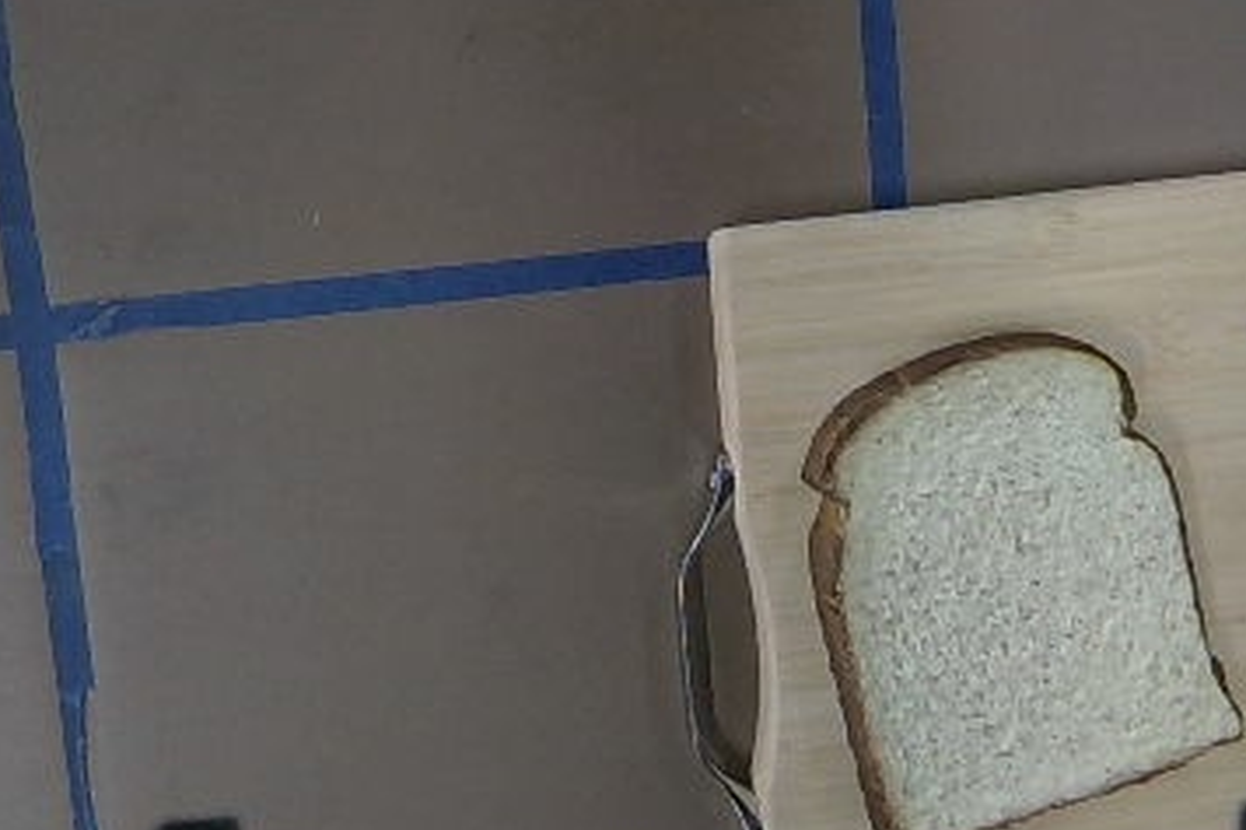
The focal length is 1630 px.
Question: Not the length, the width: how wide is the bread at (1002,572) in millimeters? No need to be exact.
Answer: 106

